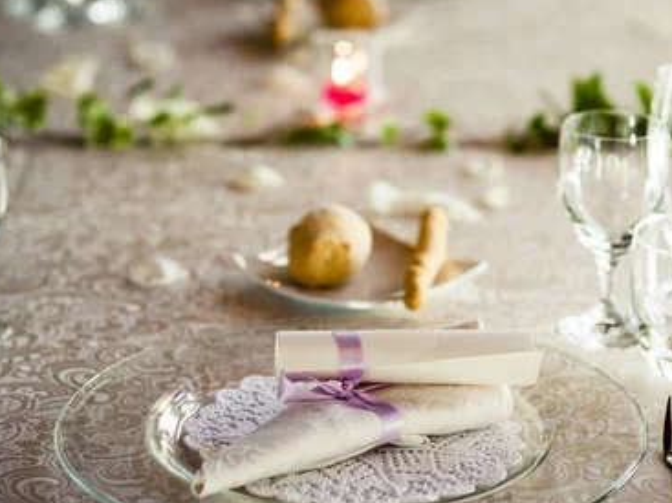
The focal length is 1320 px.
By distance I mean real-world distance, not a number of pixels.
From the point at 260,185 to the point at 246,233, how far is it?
0.16m

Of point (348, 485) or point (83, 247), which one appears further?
point (83, 247)

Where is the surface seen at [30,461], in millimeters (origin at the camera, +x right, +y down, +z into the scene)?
(-238, 164, 1037)

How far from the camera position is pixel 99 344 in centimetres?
126

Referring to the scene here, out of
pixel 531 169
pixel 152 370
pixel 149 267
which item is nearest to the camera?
pixel 152 370

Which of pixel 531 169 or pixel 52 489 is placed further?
pixel 531 169

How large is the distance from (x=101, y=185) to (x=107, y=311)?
0.41 m

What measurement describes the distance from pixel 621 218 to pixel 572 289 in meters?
0.17

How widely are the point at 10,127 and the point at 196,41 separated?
50cm

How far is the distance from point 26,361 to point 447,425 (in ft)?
1.42

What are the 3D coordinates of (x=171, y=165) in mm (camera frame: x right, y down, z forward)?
(-222, -116, 1786)

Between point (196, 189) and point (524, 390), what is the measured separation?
72 cm

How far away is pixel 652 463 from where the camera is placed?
3.32 ft

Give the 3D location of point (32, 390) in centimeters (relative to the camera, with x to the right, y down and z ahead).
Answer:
(-27, 12, 117)

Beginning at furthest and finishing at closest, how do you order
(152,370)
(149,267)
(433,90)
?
(433,90) > (149,267) > (152,370)

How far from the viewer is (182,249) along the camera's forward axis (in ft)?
4.94

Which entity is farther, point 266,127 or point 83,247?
point 266,127

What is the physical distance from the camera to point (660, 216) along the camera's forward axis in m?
1.18

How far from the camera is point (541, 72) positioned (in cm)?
214

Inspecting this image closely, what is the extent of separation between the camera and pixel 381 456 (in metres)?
0.99

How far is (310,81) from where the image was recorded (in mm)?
2114

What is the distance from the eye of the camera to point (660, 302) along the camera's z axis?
1.07 metres

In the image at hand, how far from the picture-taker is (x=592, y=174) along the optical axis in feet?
4.02
